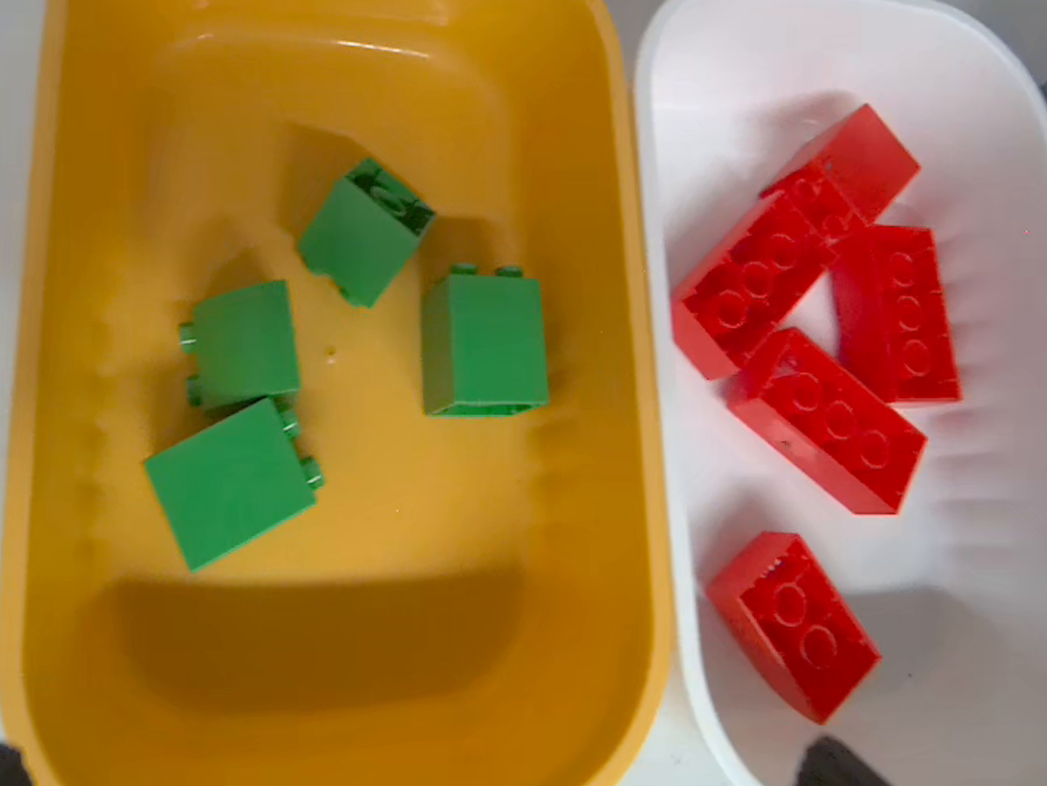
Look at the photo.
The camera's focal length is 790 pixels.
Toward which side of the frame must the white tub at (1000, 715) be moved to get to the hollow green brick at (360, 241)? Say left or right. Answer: Left
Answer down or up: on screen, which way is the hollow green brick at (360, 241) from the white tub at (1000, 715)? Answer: Up
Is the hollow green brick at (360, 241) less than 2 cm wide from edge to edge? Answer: No
